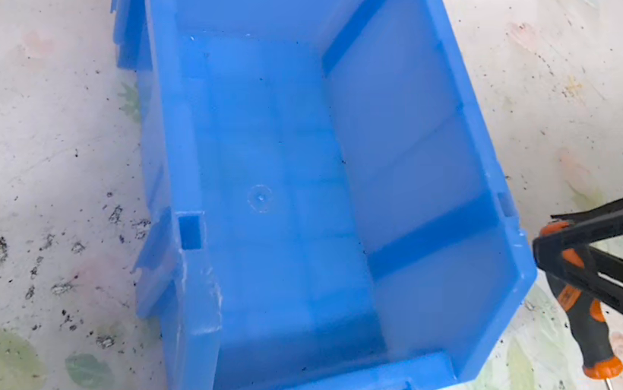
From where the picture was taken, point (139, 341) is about 254 mm away.
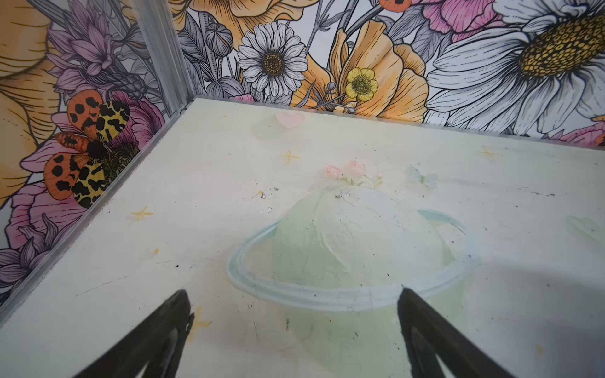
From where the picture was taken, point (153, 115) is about 391 mm away.
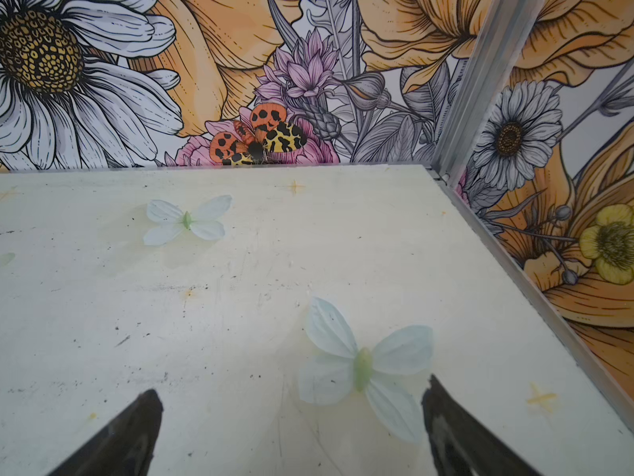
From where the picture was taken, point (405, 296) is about 250 mm away.
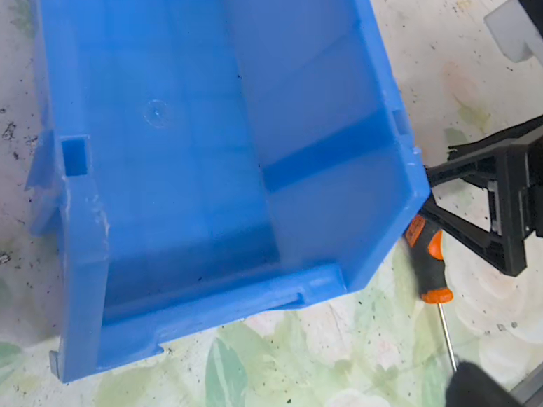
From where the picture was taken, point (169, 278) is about 263 mm away.
